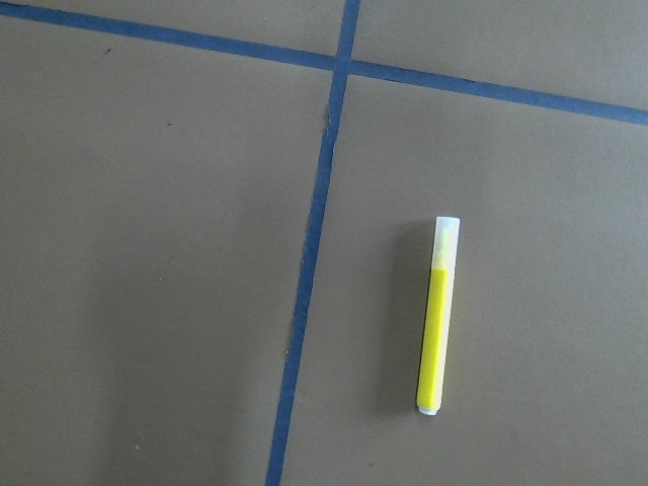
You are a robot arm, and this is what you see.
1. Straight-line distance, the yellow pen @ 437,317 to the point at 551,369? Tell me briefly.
Straight line: 92 millimetres.
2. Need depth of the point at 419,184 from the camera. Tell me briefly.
327 millimetres from the camera.
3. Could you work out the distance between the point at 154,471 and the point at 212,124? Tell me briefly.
About 241 millimetres.
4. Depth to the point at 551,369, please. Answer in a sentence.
The point at 551,369 sits about 328 millimetres away.
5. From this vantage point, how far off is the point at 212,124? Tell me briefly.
Approximately 322 millimetres.
